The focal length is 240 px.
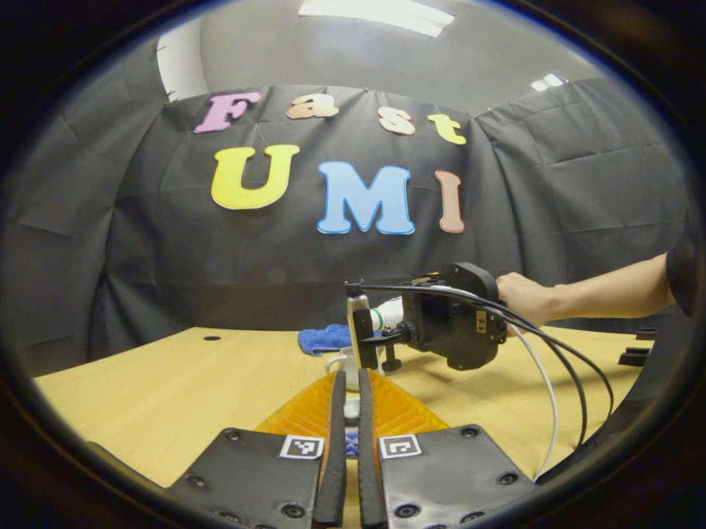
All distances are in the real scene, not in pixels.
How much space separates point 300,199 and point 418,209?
1.456 ft

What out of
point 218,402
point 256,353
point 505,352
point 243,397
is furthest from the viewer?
point 256,353

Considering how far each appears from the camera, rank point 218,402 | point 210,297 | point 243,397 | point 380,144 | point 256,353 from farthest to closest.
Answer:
point 380,144 > point 210,297 > point 256,353 > point 243,397 > point 218,402

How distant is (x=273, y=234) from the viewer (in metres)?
0.77

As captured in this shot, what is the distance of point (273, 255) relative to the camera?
2.513 ft

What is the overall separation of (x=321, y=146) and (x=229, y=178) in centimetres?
38.2

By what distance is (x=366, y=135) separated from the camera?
34.46 inches

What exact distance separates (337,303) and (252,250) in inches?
13.97

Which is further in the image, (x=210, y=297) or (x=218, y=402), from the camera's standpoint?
(x=210, y=297)

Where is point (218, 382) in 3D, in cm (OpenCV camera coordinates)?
(-24.6, 24.2, 32.8)

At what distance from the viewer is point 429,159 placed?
0.92 m

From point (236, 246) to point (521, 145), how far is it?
4.556 feet

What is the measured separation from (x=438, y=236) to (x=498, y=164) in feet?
2.05

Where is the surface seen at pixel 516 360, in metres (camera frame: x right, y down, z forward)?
(0.351, 0.230, 0.374)

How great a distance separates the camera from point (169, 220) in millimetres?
677

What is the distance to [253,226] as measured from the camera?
75.4 centimetres

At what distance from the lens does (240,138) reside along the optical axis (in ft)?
2.49

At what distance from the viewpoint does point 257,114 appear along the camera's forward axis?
2.576 feet

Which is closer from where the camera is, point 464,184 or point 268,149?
point 268,149

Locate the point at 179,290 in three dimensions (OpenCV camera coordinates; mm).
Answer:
(-633, 103, 687)

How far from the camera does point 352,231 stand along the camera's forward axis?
817mm

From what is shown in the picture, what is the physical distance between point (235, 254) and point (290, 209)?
25.6cm

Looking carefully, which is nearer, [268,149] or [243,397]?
[243,397]
